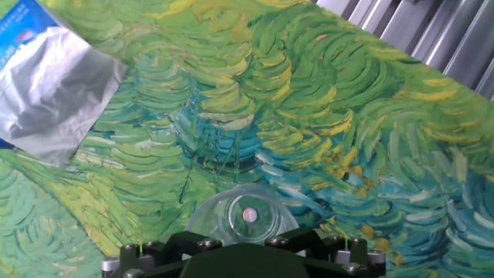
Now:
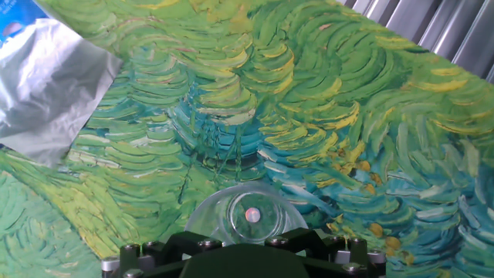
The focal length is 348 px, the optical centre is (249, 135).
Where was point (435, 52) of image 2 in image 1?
[427, 64]
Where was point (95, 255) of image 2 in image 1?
[100, 250]
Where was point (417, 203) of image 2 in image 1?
[407, 206]
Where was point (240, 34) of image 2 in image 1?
[240, 43]
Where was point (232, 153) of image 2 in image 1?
[231, 156]
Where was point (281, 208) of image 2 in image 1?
[277, 209]
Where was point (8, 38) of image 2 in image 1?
[20, 46]
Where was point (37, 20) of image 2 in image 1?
[48, 28]
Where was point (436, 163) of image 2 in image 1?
[426, 169]
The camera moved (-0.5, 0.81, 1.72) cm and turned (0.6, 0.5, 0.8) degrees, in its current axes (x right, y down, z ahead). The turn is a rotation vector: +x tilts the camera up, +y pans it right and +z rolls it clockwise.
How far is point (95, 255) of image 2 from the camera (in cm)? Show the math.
Same point in image 1: (100, 250)
Lens distortion: small
With the camera's turn undone = (100, 250) rotated by (-0.6, -0.5, -0.8) degrees = (98, 257)
Disparity in x = 98 - 95 = 3 px, too small to triangulate
Depth by eye ≈ 34.7 cm
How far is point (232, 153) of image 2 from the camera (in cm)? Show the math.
Same point in image 1: (231, 156)
Lens distortion: small
With the camera's turn undone = (231, 156) rotated by (-0.6, -0.5, -0.8) degrees = (228, 160)
Disparity in y = 160 - 153 = 7 px, too small to triangulate
Depth by eye ≈ 34.6 cm
